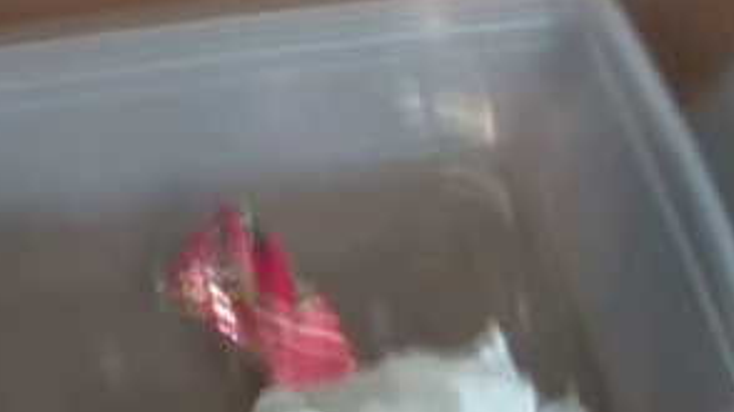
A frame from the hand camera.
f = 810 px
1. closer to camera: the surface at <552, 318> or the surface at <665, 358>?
The surface at <665, 358>.
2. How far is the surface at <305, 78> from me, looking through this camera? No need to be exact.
Approximately 0.35 metres.
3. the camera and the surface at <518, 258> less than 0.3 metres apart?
Nope.
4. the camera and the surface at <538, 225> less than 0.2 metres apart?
Nope.
